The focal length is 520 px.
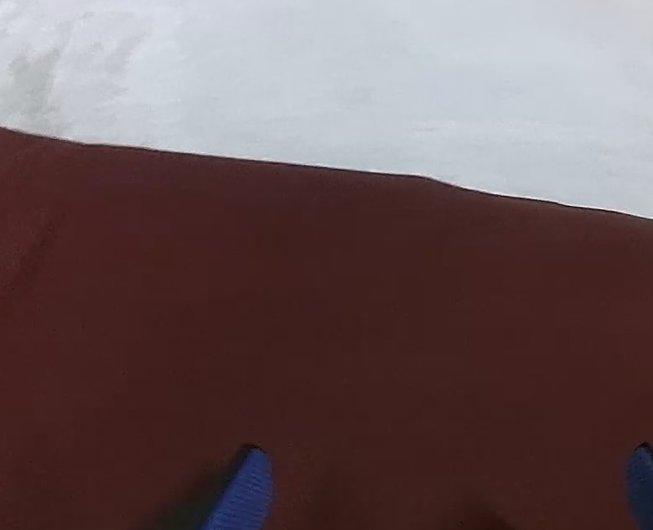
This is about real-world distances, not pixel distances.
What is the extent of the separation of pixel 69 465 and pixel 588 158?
0.982ft

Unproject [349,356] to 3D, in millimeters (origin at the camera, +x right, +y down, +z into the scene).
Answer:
(8, 32, 178)

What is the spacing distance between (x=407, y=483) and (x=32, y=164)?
0.678ft

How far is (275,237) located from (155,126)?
0.315 ft

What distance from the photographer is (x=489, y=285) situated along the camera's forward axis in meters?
0.201

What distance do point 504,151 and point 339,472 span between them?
191 millimetres

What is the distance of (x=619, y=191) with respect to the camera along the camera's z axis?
261 millimetres

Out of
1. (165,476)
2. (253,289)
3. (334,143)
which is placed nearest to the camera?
(165,476)

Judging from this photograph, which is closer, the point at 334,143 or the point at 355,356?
the point at 355,356

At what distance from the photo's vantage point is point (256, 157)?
237 millimetres

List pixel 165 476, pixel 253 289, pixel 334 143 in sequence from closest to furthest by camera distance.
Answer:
pixel 165 476
pixel 253 289
pixel 334 143

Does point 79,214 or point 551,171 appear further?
point 551,171

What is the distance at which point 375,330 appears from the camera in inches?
7.27

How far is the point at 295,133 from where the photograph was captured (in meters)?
0.249

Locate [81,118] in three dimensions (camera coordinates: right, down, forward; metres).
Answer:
(-0.128, -0.075, 0.236)

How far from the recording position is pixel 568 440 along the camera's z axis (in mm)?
169

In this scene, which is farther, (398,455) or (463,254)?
(463,254)

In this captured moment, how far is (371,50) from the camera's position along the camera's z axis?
0.297 metres

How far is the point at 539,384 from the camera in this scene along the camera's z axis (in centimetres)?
18.0

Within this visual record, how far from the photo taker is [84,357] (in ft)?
0.544

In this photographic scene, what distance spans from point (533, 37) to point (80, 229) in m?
0.329

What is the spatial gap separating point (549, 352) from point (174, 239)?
6.02 inches

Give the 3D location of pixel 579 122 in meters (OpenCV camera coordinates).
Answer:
(0.156, -0.094, 0.291)
